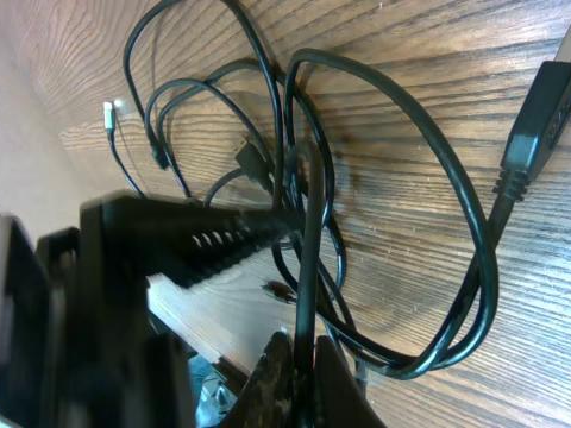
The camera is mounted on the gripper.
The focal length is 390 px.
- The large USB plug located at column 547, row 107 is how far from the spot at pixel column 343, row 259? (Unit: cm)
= 15.0
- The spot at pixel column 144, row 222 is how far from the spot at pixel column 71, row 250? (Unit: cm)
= 2.8
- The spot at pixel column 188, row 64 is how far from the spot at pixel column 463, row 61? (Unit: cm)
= 19.7
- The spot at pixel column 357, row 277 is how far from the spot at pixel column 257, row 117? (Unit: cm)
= 11.4
